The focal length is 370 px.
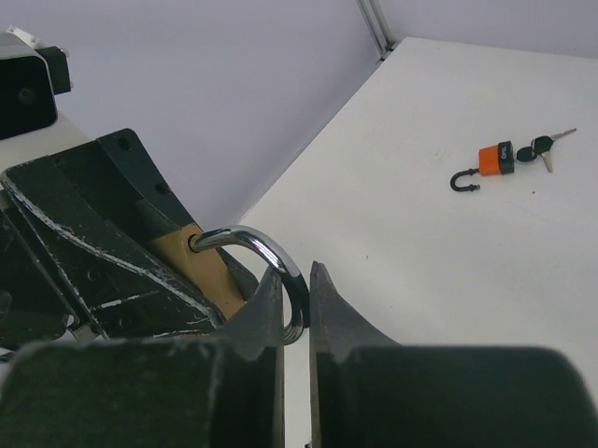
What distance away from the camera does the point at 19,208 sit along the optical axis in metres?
0.165

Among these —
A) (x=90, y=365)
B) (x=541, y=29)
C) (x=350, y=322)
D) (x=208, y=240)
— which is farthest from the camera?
(x=541, y=29)

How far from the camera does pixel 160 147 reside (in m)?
0.676

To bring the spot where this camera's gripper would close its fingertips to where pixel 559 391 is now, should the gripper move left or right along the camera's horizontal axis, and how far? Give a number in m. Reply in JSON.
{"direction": "right", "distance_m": 0.023}

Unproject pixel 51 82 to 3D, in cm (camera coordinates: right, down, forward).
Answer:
(-12.7, -7.5, 18.5)

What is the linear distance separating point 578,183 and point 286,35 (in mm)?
557

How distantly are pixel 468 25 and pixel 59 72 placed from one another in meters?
0.672

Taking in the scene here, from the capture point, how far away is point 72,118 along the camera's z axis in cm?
57.7

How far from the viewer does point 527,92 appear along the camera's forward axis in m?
0.553

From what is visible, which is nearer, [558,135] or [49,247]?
[49,247]

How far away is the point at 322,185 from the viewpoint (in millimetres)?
686

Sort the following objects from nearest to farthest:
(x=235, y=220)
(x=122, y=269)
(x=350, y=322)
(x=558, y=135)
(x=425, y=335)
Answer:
(x=350, y=322) → (x=122, y=269) → (x=425, y=335) → (x=558, y=135) → (x=235, y=220)

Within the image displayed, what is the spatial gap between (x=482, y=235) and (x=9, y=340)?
1.672 ft

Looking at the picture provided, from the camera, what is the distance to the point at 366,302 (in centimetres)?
52.0

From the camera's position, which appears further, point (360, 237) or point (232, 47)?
point (232, 47)

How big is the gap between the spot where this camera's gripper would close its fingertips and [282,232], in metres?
0.531

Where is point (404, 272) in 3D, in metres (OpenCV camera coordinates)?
(0.146, 0.061, 0.512)

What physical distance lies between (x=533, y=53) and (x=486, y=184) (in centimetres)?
25.6

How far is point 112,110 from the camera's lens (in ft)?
1.975

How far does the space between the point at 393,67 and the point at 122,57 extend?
512 mm

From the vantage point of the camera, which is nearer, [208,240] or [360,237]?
[208,240]

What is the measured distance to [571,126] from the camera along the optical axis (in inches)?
19.33

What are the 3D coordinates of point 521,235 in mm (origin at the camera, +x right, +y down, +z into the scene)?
(278, 9, 453)

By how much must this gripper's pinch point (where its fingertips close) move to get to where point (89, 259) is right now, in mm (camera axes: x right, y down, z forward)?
(-103, -2, 30)

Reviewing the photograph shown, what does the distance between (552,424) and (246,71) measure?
2.464ft

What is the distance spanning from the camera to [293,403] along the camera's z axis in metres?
0.502

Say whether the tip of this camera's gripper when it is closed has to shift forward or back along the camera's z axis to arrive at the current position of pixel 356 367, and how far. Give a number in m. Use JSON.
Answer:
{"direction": "back", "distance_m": 0.115}
